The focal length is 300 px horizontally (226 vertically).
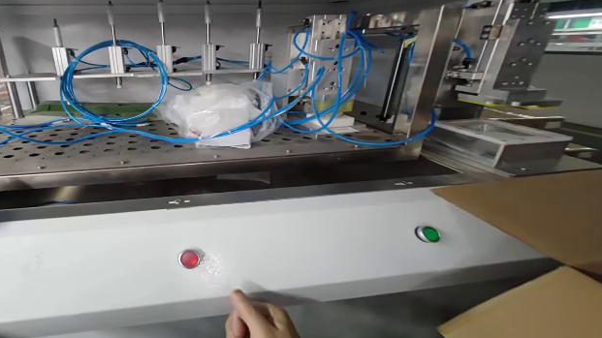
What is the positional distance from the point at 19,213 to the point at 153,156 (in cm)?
27.0

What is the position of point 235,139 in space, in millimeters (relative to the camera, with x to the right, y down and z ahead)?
(-127, -75, 641)

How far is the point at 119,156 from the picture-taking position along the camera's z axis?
0.543m

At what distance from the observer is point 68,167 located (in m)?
0.470

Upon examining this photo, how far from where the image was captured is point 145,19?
76.6cm

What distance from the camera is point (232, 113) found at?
2.218ft

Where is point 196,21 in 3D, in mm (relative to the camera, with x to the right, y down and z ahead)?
(-368, -762, 1045)

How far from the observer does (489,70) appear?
75.7 centimetres

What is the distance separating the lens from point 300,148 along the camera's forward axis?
2.302 ft

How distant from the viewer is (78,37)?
1084 mm

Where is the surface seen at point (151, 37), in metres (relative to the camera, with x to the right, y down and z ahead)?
(-0.460, -0.568, 0.846)

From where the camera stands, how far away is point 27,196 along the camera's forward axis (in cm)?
84.9

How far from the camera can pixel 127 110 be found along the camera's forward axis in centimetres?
83.7
